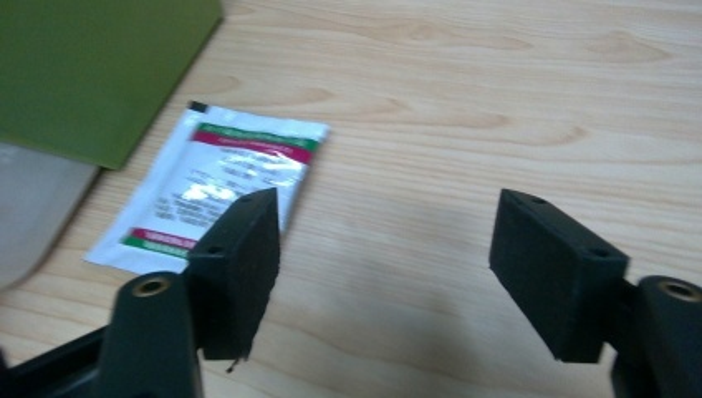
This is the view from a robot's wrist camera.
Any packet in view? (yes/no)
yes
